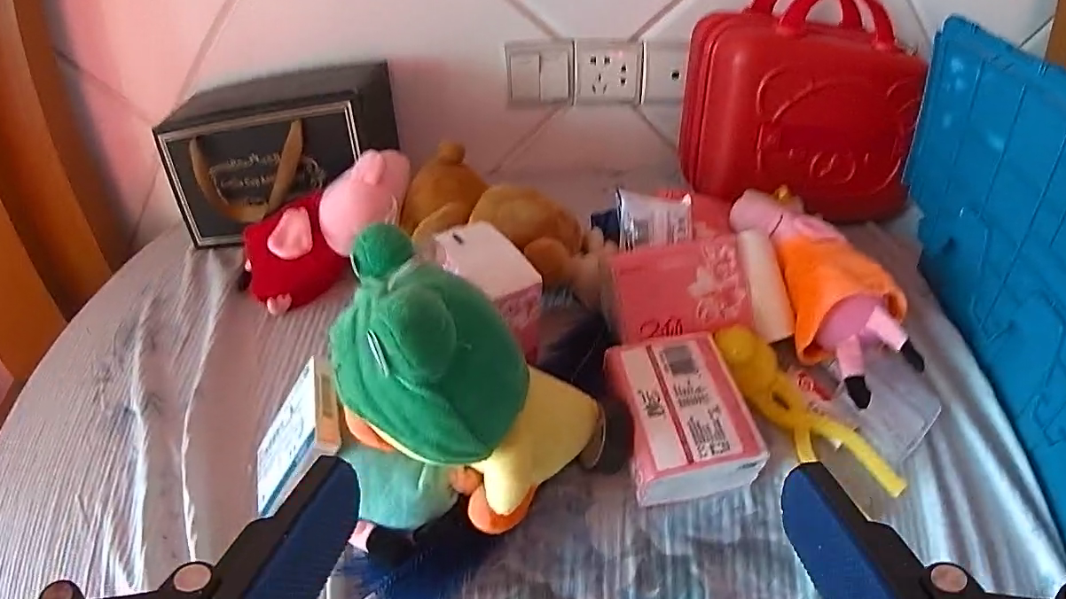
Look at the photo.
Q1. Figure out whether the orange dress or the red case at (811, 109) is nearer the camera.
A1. The orange dress

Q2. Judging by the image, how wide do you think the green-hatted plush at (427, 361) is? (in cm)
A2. About 10 cm

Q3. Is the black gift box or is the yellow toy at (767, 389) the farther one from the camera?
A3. The black gift box

